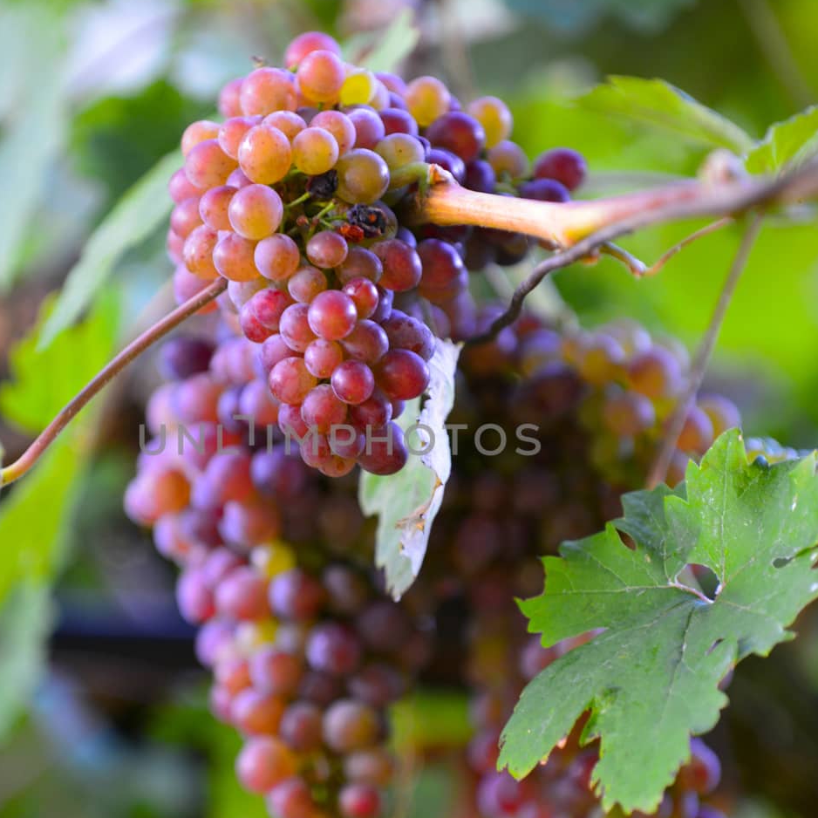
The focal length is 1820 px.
Taking the thick brown stem located at <108, 376> as the reference, pixel <661, 388> is farther away by 0.094 metres.
Looking through the camera, the grape stem located at <703, 351> is about 0.443 metres away.
A straight line from pixel <278, 310> to the thick brown stem located at <108, 376> would be 0.040 metres long.
From pixel <661, 388> to the grape stem located at <703, 351> it is 0.045 metres.
Pixel <278, 310> sits 0.387 metres from the camera.
